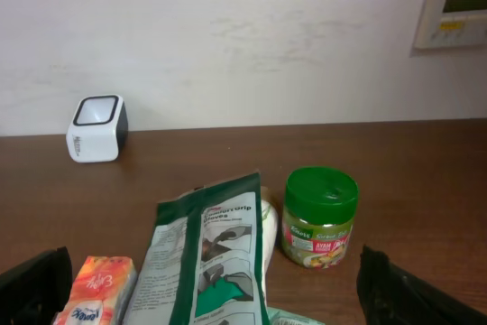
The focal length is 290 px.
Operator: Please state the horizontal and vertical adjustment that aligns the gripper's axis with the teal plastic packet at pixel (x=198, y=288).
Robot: 0.8 cm to the left and 12.3 cm down.
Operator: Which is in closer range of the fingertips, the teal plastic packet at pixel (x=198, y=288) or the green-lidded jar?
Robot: The teal plastic packet.
